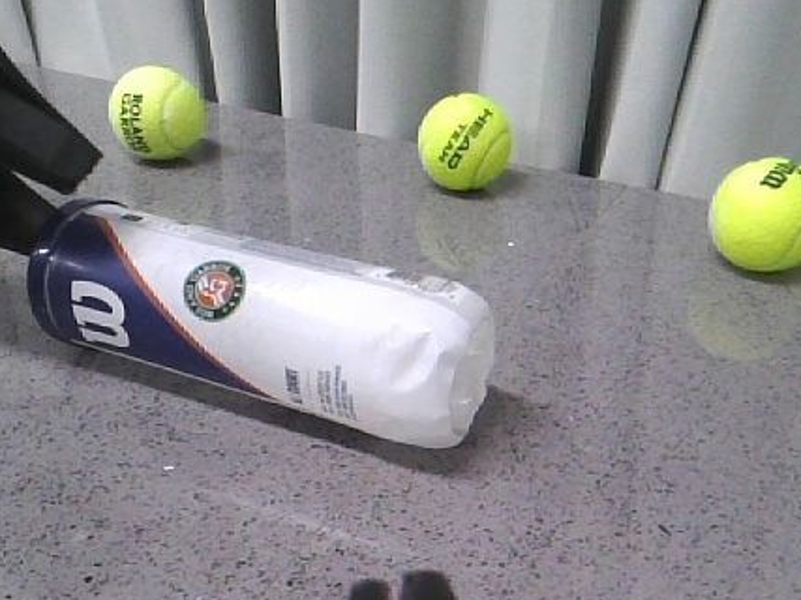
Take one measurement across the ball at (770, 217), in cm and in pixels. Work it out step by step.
True span ≈ 6.6 cm
Endpoints: (770, 158), (770, 270)
Span in the image = 270 − 158 = 112 px
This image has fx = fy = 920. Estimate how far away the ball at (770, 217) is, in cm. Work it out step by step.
Distance from the camera = focal length × true span ÷ span in the image = 920 × 6.6 ÷ 112 = 54.2 cm
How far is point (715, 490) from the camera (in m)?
0.400
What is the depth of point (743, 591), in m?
0.351
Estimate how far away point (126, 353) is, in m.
0.442
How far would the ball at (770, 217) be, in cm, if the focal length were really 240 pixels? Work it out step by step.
Distance from the camera = focal length × true span ÷ span in the image = 240 × 6.6 ÷ 112 = 14.1 cm
